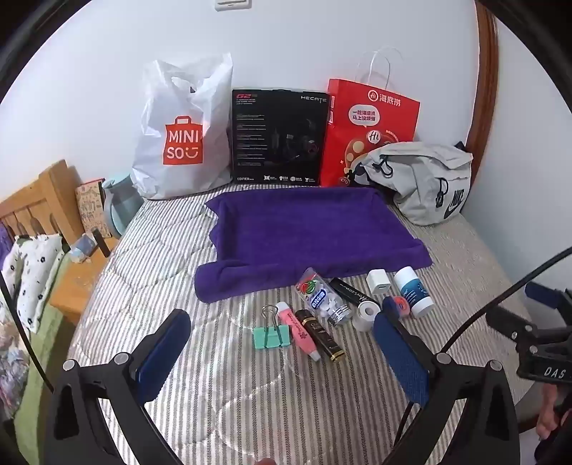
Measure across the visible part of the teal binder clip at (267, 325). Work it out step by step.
Actual size ≈ 3.6 cm
Edges: (255, 327), (286, 324)
Size in the image = √((286 - 255)² + (327 - 324)²) = 31 px
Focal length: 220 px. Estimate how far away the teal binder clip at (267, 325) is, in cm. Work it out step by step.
Depth = focal length × actual size / size in the image = 220 × 3.6 / 31 = 25.5 cm
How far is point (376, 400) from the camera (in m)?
0.187
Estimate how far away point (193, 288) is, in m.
0.294
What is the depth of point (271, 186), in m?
0.519
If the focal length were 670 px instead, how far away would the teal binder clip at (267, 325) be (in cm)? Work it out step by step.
Depth = focal length × actual size / size in the image = 670 × 3.6 / 31 = 77.8 cm
